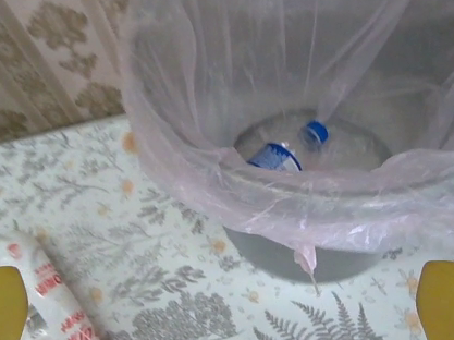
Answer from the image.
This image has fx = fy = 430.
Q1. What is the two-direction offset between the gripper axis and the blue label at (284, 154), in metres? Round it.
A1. 0.08 m to the right, 0.18 m down

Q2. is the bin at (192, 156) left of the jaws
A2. yes

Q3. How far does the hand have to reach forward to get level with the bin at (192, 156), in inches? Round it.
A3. 5 in

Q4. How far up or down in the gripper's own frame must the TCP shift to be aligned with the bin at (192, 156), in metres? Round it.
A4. 0.04 m down

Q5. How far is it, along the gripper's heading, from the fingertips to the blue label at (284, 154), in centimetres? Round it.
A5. 37 cm

